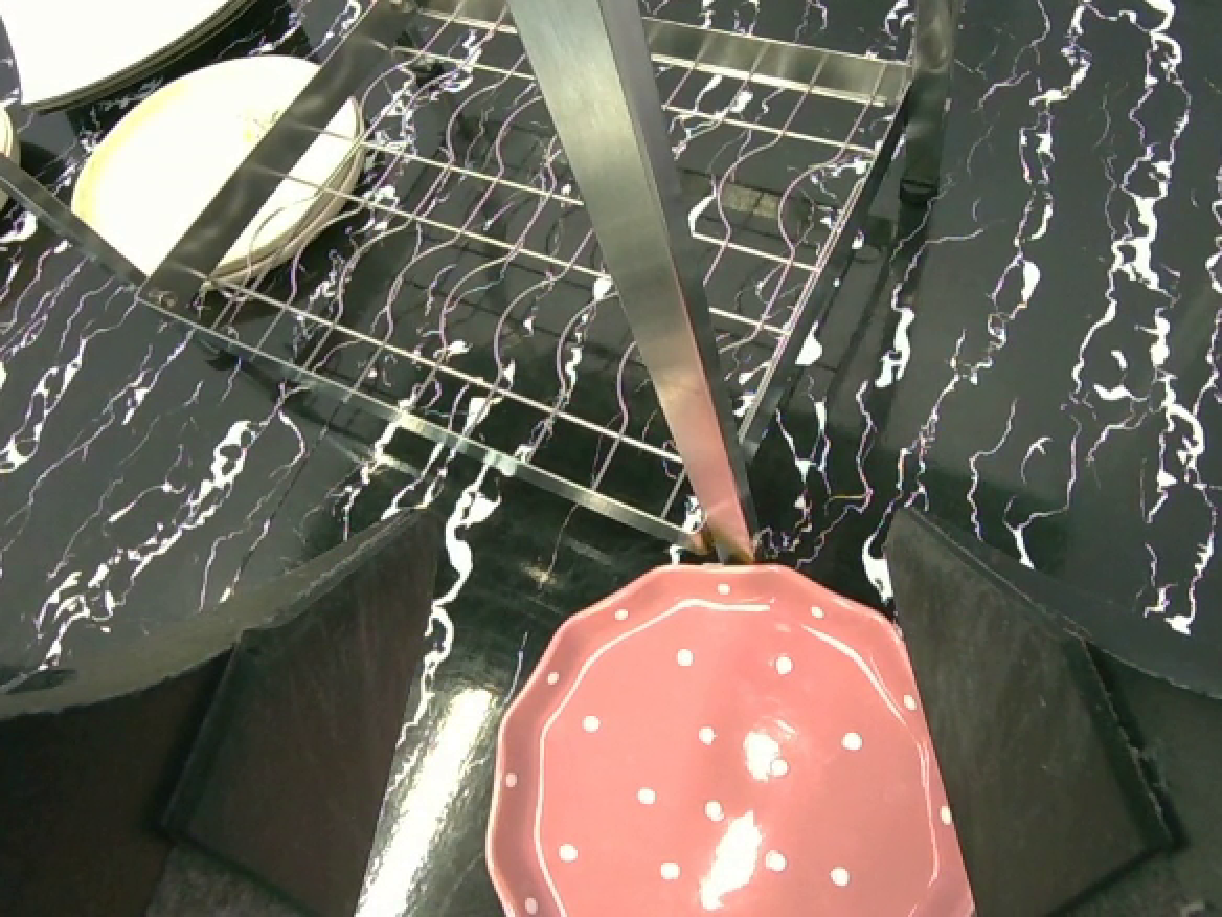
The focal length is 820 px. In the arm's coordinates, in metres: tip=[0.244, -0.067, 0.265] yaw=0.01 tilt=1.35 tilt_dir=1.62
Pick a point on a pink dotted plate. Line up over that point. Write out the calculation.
Pink dotted plate: at (722, 792)
Where the gripper would land: (745, 713)
Gap right in the image ≈ -0.011 m
Gap up in the image ≈ -0.031 m
Image right, in the arm's axes = (cos(yaw), sin(yaw)) = (cos(0.01), sin(0.01)) = (1.000, 0.010)
Image up, in the arm's axes = (-sin(yaw), cos(yaw)) = (-0.010, 1.000)
Move = gap right × image right + gap up × image up = -0.011 × (1.000, 0.010) + (-0.031) × (-0.010, 1.000) = (-0.011, -0.031) m
New position = tip + move = (0.244, -0.067) + (-0.011, -0.031) = (0.233, -0.098) m
Length of the move = √((-0.011)² + (-0.031)²) = 0.033 m
Lined up to begin with (within 0.02 m)? 0.033 ≥ 0.02, so no
